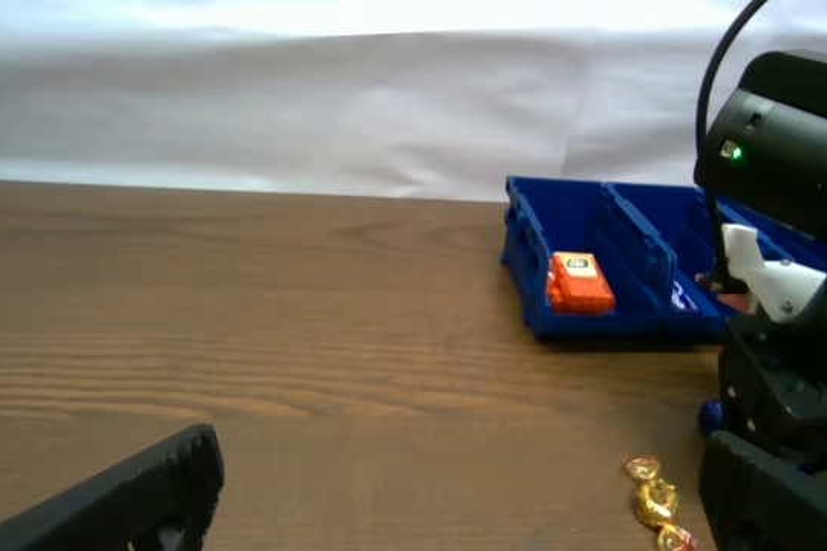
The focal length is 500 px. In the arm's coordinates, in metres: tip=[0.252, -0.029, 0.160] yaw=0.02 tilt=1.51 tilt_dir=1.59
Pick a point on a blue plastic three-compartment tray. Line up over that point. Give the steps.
Blue plastic three-compartment tray: pixel (633, 222)
Spot straight below the gripper: below the image
Gap right in the image: about 0.141 m
Gap up in the image: about 0.327 m
Image right, in the arm's axes = (cos(yaw), sin(yaw)) = (cos(0.02), sin(0.02)) = (1.000, 0.020)
Image up, in the arm's axes = (-sin(yaw), cos(yaw)) = (-0.020, 1.000)
Move = gap right * image right + gap up * image up = 0.141 * (1.000, 0.020) + 0.327 * (-0.020, 1.000) = (0.134, 0.330) m
New position = tip + move = (0.252, -0.029) + (0.134, 0.330) = (0.386, 0.301) m
Length of the move = sqrt(0.134^2 + 0.330^2) = 0.356 m
Already lined up (within 0.02 m)? 0.356 >= 0.02, so no
